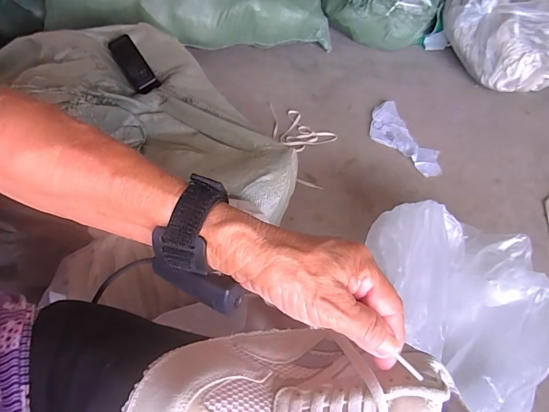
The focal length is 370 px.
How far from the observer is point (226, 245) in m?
0.220

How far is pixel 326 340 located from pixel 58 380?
0.621 ft

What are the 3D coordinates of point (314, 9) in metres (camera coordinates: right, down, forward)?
(0.137, -0.669, 1.272)

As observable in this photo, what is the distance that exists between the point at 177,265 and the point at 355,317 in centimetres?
11.5

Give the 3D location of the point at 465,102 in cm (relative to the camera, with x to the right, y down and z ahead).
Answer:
(61.1, -33.0, 118.7)

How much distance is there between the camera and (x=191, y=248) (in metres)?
0.229

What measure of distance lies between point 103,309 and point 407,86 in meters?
1.238

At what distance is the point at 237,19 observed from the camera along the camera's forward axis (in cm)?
117.4

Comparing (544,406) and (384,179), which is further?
(384,179)

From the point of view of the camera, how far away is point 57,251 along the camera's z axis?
0.770m

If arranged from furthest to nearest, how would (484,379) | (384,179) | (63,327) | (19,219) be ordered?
(384,179) > (19,219) > (484,379) > (63,327)

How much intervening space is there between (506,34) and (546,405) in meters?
1.014

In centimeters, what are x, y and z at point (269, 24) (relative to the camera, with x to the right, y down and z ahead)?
(-1.6, -59.0, 121.5)

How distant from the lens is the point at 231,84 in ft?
4.072

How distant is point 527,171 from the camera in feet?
3.164

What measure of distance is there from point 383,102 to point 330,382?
3.444 feet

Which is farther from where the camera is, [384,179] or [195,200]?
[384,179]

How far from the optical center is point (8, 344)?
0.255m

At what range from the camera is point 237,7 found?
1.151m

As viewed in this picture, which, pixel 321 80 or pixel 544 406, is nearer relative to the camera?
pixel 544 406

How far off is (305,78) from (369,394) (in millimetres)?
1159

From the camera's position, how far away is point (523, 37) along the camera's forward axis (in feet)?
3.648

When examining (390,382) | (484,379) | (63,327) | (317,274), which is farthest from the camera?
(484,379)
